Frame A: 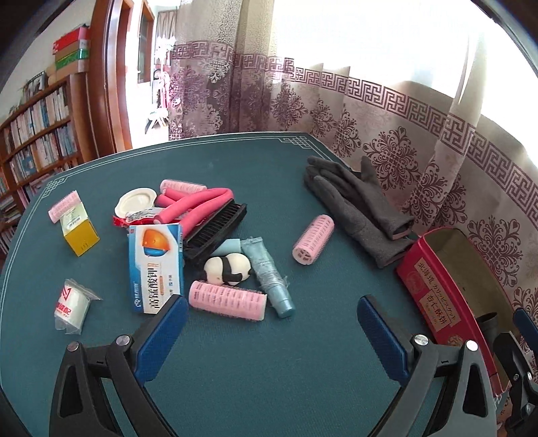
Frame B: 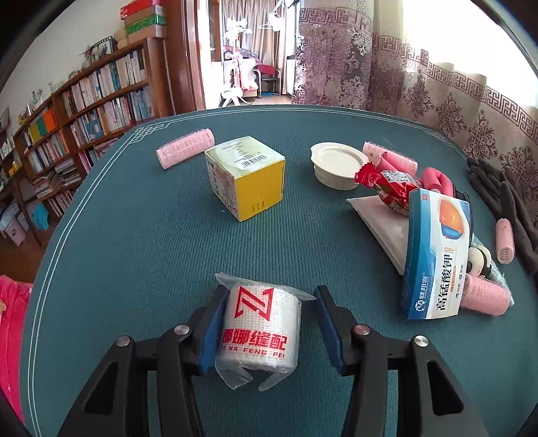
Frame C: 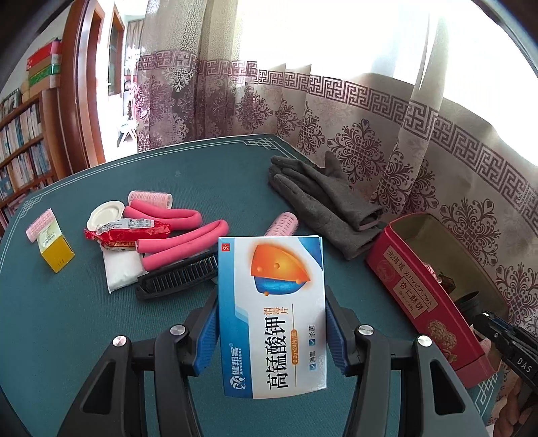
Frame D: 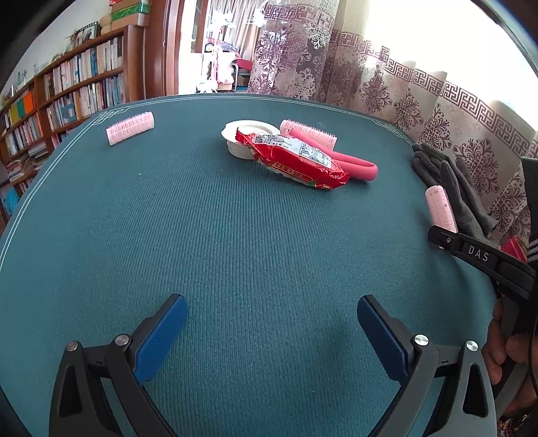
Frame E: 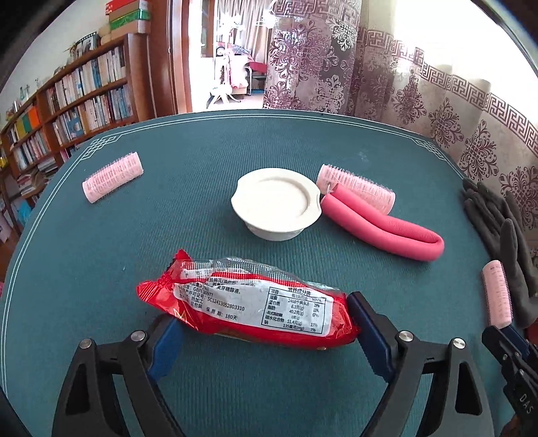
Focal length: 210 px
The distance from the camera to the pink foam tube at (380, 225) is 148 millimeters.
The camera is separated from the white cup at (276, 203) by 147 millimeters.
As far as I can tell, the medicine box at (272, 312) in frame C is 93 millimeters from the camera.
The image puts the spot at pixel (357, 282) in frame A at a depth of 229 millimeters.
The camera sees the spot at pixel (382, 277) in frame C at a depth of 228 millimeters.
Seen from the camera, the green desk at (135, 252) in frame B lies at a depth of 147 millimeters.
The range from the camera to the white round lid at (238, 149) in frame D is 196 millimeters.
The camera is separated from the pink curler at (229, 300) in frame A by 175 millimeters.
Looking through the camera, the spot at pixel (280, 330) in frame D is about 111 millimeters away.
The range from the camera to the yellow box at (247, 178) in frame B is 137 millimeters.
